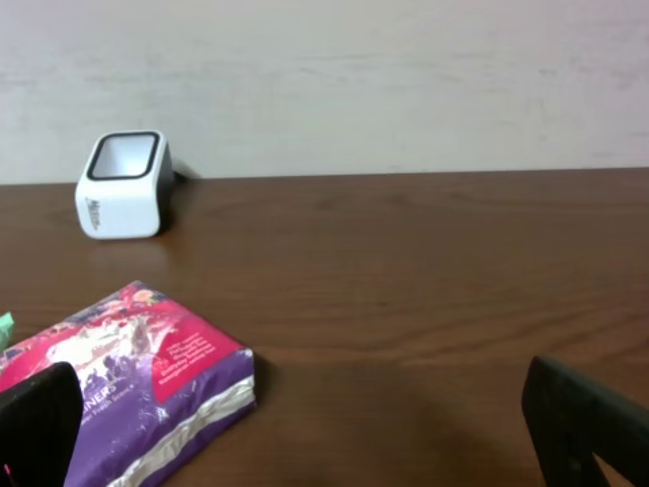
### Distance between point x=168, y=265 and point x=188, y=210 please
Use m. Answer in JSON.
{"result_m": 0.120}

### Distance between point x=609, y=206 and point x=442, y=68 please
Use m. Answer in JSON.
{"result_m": 0.251}

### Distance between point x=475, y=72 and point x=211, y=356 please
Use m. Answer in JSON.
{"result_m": 0.473}

